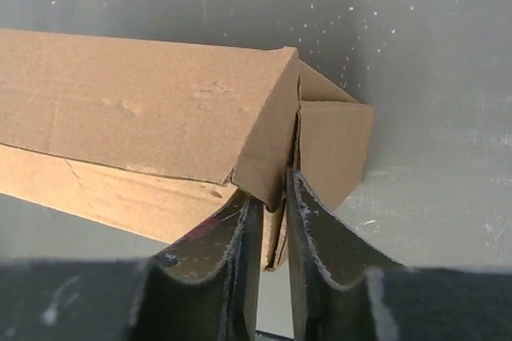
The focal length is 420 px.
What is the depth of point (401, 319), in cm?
3.2
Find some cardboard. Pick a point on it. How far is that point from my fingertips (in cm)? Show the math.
Where the fingertips would meet: pixel (275, 179), depth: about 14.9 cm
Cardboard: pixel (126, 134), depth: about 13.9 cm
Ahead = object depth - fingertip depth = 13.9 - 14.9 = -1.0 cm
Right of the fingertips: about -4.9 cm
Down from the fingertips: about -1.6 cm
Total distance = sqrt(ahead^2 + right^2 + down^2) = sqrt((-1.0)^2 + (-4.9)^2 + (-1.6)^2) = 5.3 cm
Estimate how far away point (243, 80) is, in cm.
14.0
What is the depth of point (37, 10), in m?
0.422
